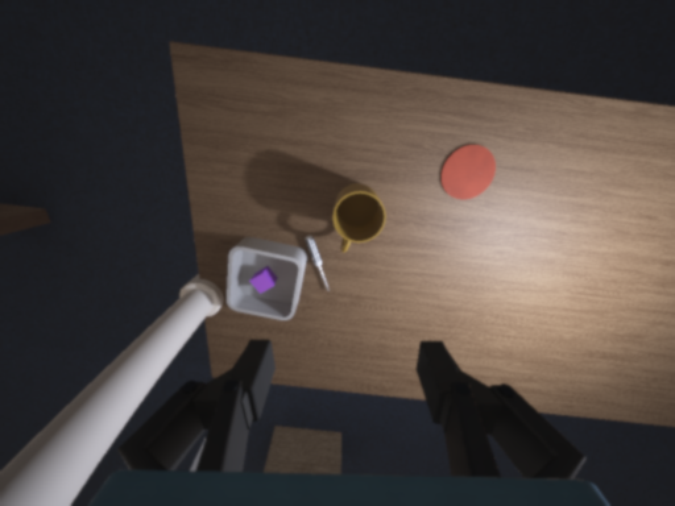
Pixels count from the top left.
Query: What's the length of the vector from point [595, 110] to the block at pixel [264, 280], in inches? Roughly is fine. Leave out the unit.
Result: 25
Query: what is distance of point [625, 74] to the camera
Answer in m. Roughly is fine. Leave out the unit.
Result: 1.08
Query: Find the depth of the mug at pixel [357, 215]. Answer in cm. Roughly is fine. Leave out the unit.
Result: 48
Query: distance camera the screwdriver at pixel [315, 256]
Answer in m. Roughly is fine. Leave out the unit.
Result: 0.50
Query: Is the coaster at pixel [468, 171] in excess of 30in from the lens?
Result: no
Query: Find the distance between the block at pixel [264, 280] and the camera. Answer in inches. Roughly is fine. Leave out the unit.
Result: 20
